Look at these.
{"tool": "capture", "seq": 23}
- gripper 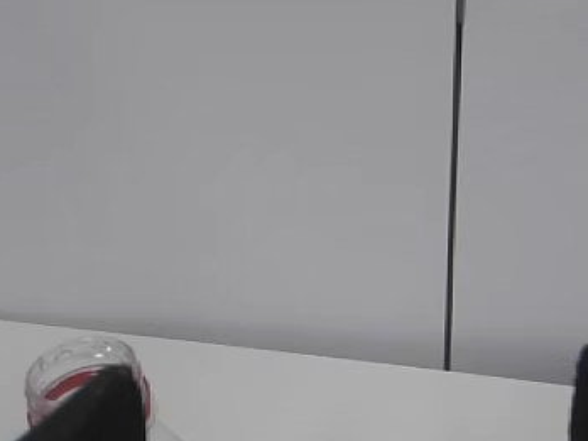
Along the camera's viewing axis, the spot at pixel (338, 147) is 506 mm out.
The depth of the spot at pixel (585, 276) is 507 mm.
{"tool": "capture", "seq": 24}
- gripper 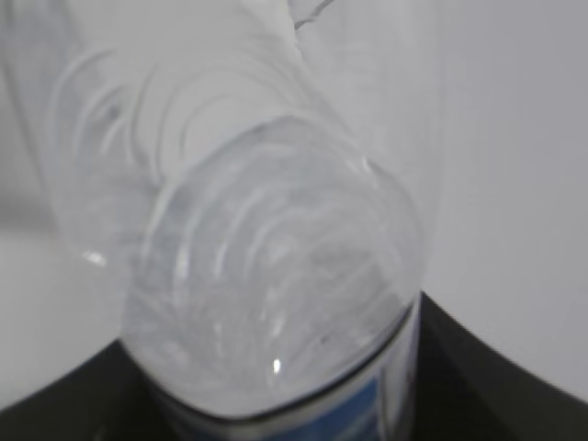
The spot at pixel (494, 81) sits 332 mm from the camera.
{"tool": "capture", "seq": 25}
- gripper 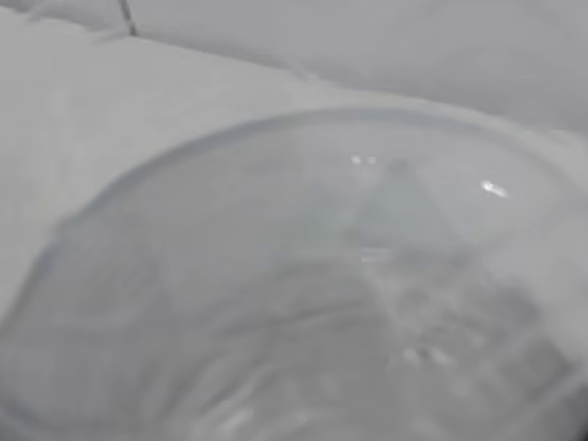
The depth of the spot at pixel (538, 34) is 318 mm.
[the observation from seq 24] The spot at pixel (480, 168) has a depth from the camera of 333 mm.
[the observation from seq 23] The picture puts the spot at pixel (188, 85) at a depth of 511 mm.
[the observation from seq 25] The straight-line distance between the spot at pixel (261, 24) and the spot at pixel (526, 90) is 143 mm.
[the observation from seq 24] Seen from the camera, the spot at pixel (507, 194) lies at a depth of 319 mm.
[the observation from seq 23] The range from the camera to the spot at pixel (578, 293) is 515 mm.
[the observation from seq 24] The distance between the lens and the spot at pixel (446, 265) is 343 mm.
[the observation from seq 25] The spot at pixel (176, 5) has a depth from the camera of 446 mm.
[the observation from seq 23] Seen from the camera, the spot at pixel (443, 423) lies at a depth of 511 mm.
